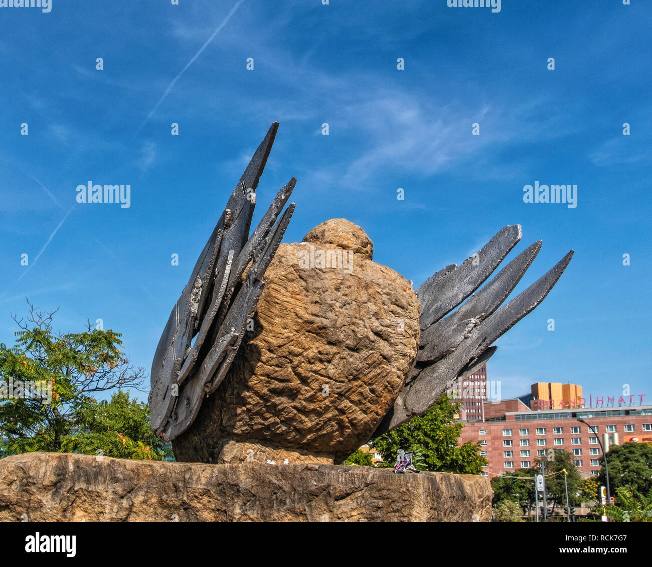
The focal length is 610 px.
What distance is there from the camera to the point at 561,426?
61.0 meters

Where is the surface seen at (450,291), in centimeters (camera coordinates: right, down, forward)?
(178, 12, 877)

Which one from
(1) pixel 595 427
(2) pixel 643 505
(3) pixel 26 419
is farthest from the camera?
(1) pixel 595 427

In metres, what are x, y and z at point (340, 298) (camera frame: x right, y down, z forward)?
(0.16, 0.17, 7.01)

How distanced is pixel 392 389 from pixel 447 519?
199 cm

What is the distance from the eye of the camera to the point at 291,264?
7.04m

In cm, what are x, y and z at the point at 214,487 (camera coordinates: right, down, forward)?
(-103, 189, 566)

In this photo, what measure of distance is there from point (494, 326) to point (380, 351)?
192cm

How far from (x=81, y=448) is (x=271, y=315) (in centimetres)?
1064

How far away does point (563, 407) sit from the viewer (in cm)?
6988

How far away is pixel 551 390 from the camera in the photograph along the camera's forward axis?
78.4 meters

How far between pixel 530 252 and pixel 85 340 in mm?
12405

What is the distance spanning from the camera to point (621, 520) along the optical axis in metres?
10.5

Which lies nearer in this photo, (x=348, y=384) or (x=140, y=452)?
(x=348, y=384)

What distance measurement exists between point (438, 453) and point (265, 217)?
1928cm

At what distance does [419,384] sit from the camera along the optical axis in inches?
326

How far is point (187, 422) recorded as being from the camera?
7008 millimetres

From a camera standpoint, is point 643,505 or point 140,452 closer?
point 643,505

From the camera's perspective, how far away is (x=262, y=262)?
20.2ft

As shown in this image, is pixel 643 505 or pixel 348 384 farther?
pixel 643 505

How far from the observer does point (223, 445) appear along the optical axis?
694 centimetres

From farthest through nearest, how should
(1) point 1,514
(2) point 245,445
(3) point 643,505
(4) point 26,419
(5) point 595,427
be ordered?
(5) point 595,427 → (4) point 26,419 → (3) point 643,505 → (2) point 245,445 → (1) point 1,514
